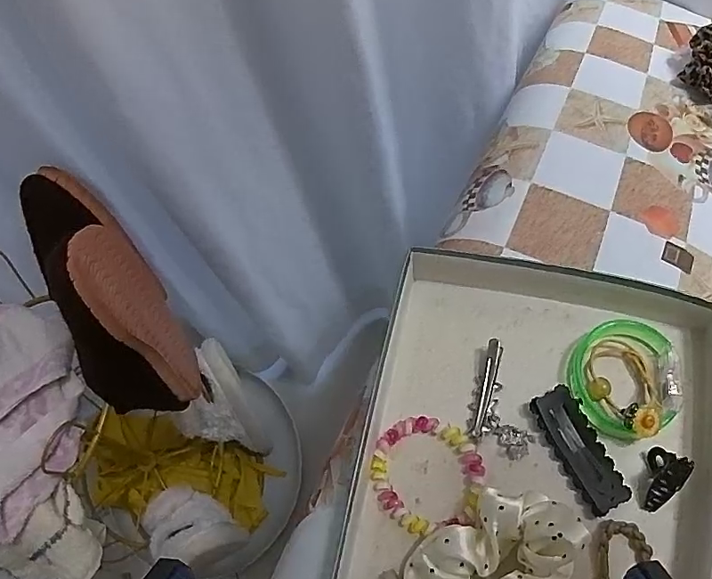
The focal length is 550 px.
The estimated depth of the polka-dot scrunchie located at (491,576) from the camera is 25.7 centimeters.
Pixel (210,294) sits 73.1 centimeters from the camera.
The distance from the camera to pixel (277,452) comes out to 87.6 centimeters.
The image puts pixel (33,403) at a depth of 47.7 centimeters.
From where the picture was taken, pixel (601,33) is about 50.2 centimeters away.
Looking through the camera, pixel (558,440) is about 29.8 centimeters away.
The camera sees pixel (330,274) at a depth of 85.5 centimeters.
